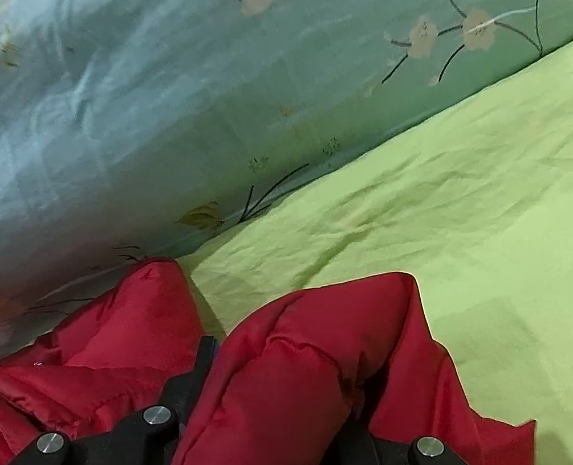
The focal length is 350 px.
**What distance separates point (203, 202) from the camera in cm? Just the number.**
18.3

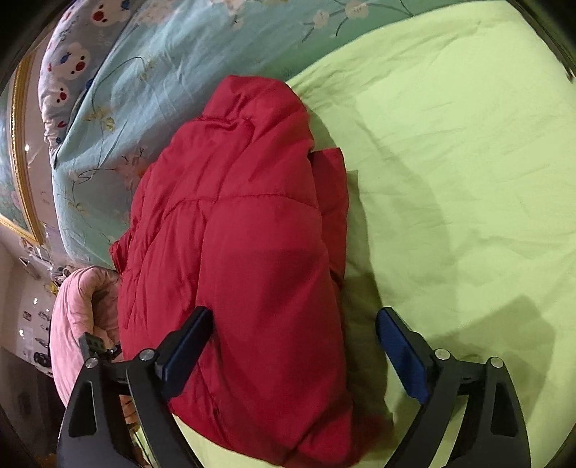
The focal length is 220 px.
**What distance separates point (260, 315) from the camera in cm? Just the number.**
8.3

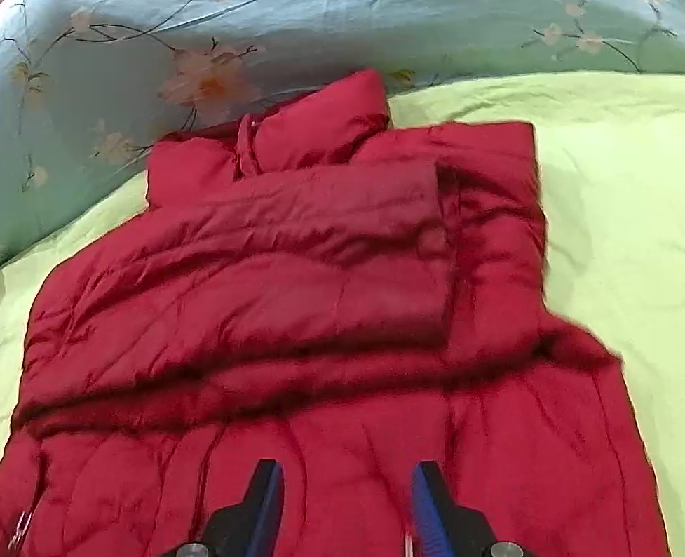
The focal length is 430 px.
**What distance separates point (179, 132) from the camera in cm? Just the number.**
45.7

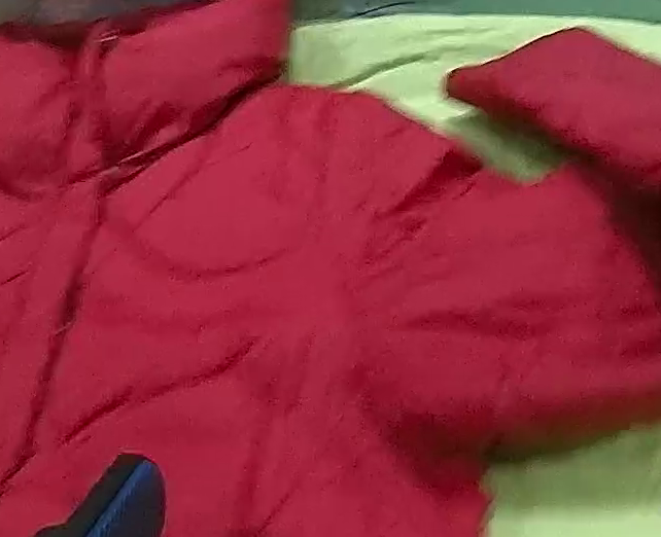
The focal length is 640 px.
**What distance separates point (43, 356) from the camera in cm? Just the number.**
30.6

